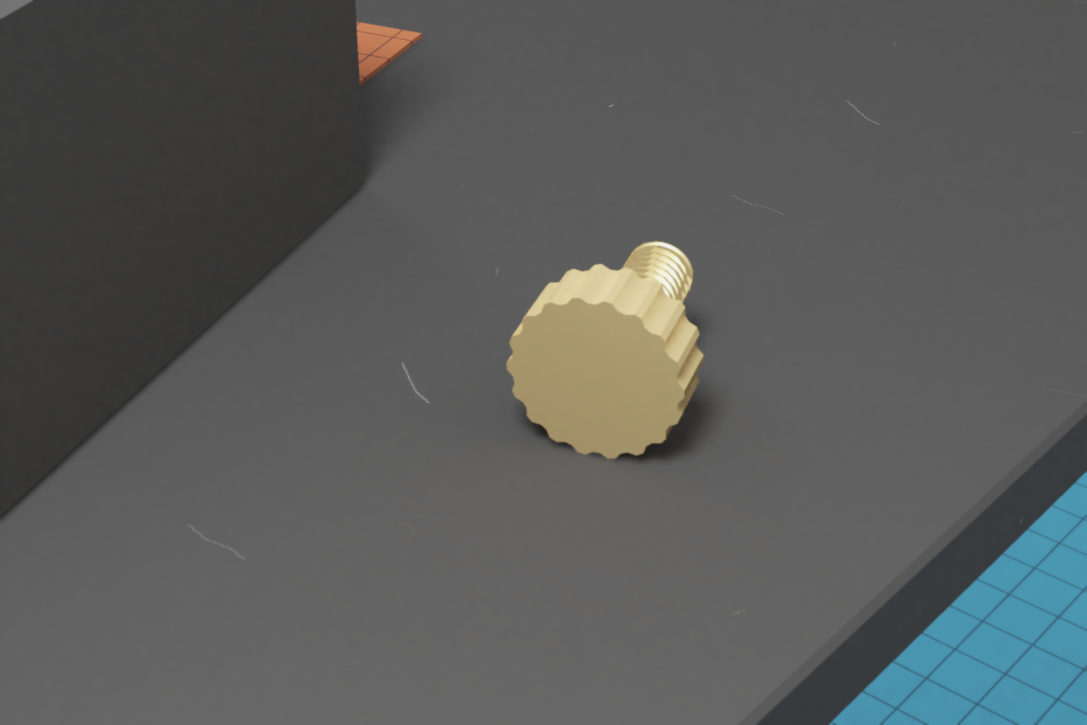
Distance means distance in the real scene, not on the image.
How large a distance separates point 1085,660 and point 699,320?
1232mm

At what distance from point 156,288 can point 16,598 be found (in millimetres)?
105

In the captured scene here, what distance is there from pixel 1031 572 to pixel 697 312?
1306 mm

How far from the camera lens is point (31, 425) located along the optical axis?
0.46m

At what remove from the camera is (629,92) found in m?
0.68

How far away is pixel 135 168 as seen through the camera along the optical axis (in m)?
0.48

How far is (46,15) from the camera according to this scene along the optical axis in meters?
0.43

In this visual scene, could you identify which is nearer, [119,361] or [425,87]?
[119,361]

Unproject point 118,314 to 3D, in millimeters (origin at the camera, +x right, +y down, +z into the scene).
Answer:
(-113, -13, 490)

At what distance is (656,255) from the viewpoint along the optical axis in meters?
0.51

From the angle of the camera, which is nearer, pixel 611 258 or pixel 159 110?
pixel 159 110

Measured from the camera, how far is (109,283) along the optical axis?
483 mm

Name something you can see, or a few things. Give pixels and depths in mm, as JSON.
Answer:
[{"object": "bolt", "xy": [610, 353], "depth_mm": 466}]

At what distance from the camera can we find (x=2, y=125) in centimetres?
42.8

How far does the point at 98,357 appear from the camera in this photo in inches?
19.14

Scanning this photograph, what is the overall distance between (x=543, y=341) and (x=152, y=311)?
0.372 feet

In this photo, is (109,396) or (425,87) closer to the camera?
(109,396)

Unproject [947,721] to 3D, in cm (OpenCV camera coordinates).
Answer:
(34.9, 31.0, 159.2)
